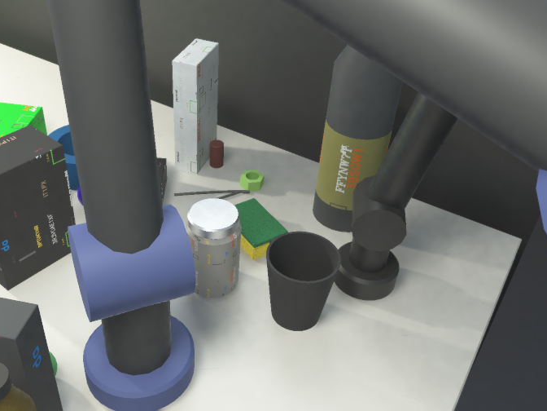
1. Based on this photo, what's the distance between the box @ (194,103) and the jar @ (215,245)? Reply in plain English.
About 26.8 centimeters apart.
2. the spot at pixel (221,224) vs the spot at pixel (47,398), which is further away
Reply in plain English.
It's the spot at pixel (221,224).
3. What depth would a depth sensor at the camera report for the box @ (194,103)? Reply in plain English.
Somewhere near 88.6 centimeters.
